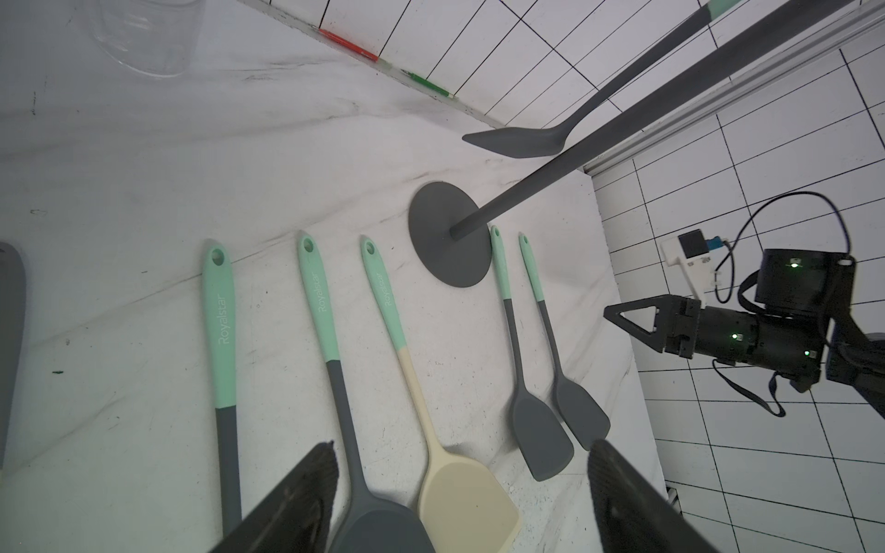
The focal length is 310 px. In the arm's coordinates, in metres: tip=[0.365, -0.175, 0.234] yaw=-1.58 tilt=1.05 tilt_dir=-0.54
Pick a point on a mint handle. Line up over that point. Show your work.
Mint handle: at (379, 281)
Where the gripper would land: (280, 427)
Gap right in the picture ≈ 0.068 m
Gap up in the picture ≈ 0.129 m
Picture right, in the arm's axes = (cos(yaw), sin(yaw)) = (cos(-1.58), sin(-1.58)) = (-0.009, -1.000)
Picture up, in the arm's axes = (-sin(yaw), cos(yaw)) = (1.000, -0.009)
Move = gap right × picture right + gap up × picture up = 0.068 × (-0.009, -1.000) + 0.129 × (1.000, -0.009) = (0.128, -0.069) m
Target = tip + move = (0.365, -0.175) + (0.128, -0.069) = (0.493, -0.244) m
Length of the move = √(0.128² + (-0.069)²) = 0.145 m
Lined up already (within 0.02 m)? 0.145 ≥ 0.02, so no
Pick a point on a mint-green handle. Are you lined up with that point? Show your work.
Mint-green handle: at (309, 250)
Where the gripper would land: (280, 427)
Gap right in the picture ≈ -0.003 m
Gap up in the picture ≈ 0.142 m
Picture right, in the arm's axes = (cos(yaw), sin(yaw)) = (cos(-1.58), sin(-1.58)) = (-0.009, -1.000)
Picture up, in the arm's axes = (-sin(yaw), cos(yaw)) = (1.000, -0.009)
Move = gap right × picture right + gap up × picture up = -0.003 × (-0.009, -1.000) + 0.142 × (1.000, -0.009) = (0.142, 0.002) m
Target = tip + move = (0.365, -0.175) + (0.142, 0.002) = (0.507, -0.173) m
Length of the move = √(0.142² + 0.002²) = 0.142 m
Lined up (within 0.02 m)? 0.142 ≥ 0.02, so no
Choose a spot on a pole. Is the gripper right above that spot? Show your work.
Pole: at (769, 29)
Where the gripper would land: (280, 427)
Gap right in the picture ≈ 0.159 m
Gap up in the picture ≈ 0.217 m
Picture right, in the arm's axes = (cos(yaw), sin(yaw)) = (cos(-1.58), sin(-1.58)) = (-0.009, -1.000)
Picture up, in the arm's axes = (-sin(yaw), cos(yaw)) = (1.000, -0.009)
Move = gap right × picture right + gap up × picture up = 0.159 × (-0.009, -1.000) + 0.217 × (1.000, -0.009) = (0.216, -0.161) m
Target = tip + move = (0.365, -0.175) + (0.216, -0.161) = (0.581, -0.336) m
Length of the move = √(0.216² + (-0.161)²) = 0.269 m
Lined up (within 0.02 m)? 0.269 ≥ 0.02, so no
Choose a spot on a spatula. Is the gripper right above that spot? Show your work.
Spatula: at (471, 519)
Where the gripper would land: (280, 427)
Gap right in the picture ≈ 0.175 m
Gap up in the picture ≈ -0.079 m
Picture right, in the arm's axes = (cos(yaw), sin(yaw)) = (cos(-1.58), sin(-1.58)) = (-0.009, -1.000)
Picture up, in the arm's axes = (-sin(yaw), cos(yaw)) = (1.000, -0.009)
Move = gap right × picture right + gap up × picture up = 0.175 × (-0.009, -1.000) + (-0.079) × (1.000, -0.009) = (-0.081, -0.174) m
Target = tip + move = (0.365, -0.175) + (-0.081, -0.174) = (0.284, -0.349) m
Length of the move = √((-0.081)² + (-0.174)²) = 0.192 m
Lined up (within 0.02 m)? 0.192 ≥ 0.02, so no
